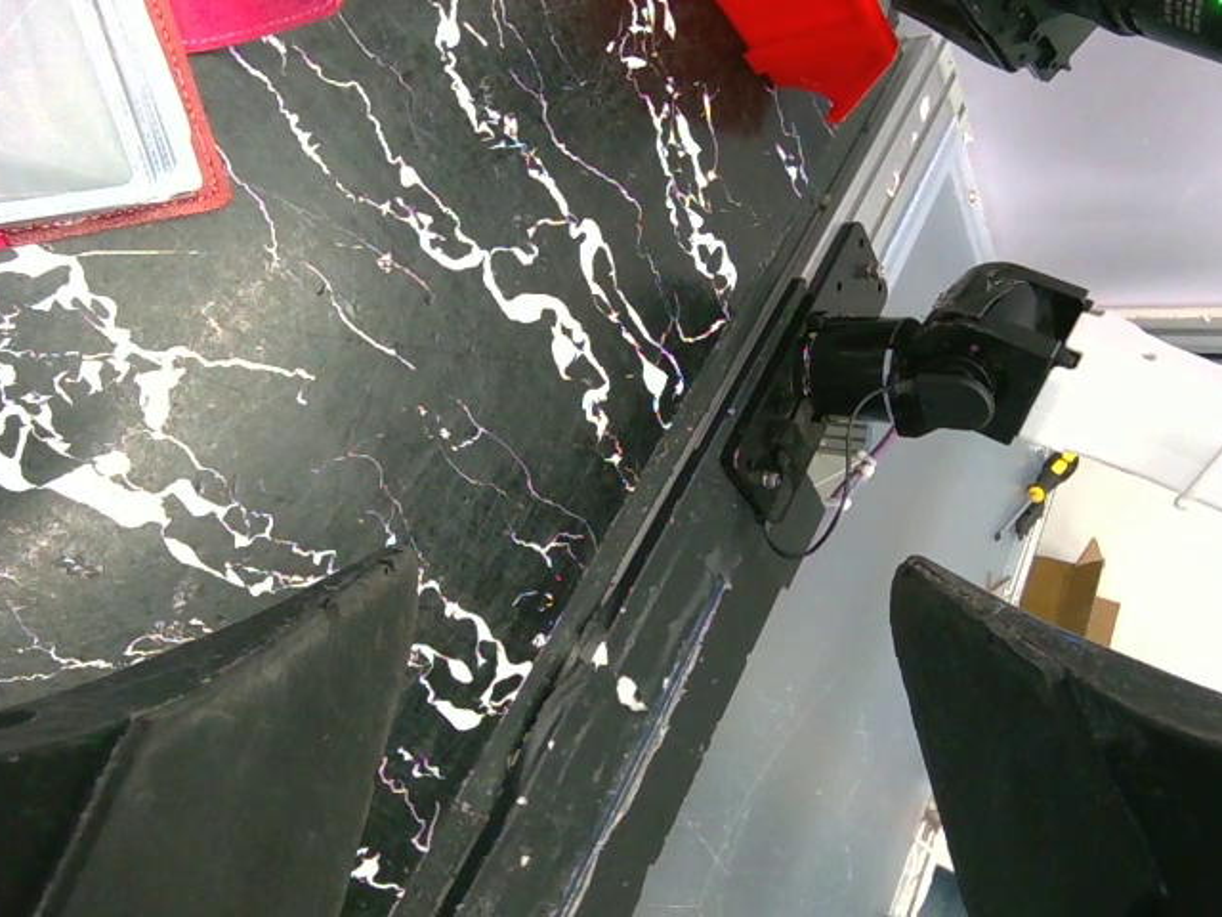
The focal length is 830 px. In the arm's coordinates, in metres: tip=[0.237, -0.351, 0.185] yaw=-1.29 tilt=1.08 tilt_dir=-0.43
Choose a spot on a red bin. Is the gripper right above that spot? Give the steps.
Red bin: at (821, 42)
Where the gripper would land: (229, 471)
Offset right in the image ≈ 0.285 m
Offset up in the image ≈ 0.191 m
Image right, in the arm's axes = (cos(yaw), sin(yaw)) = (cos(-1.29), sin(-1.29)) = (0.277, -0.961)
Image up, in the arm's axes = (-sin(yaw), cos(yaw)) = (0.961, 0.277)
Move = offset right × image right + offset up × image up = 0.285 × (0.277, -0.961) + 0.191 × (0.961, 0.277) = (0.262, -0.221) m
Target = tip + move = (0.237, -0.351) + (0.262, -0.221) = (0.499, -0.572) m
Length of the move = √(0.262² + (-0.221)²) = 0.343 m
Lined up (within 0.02 m)? 0.343 ≥ 0.02, so no
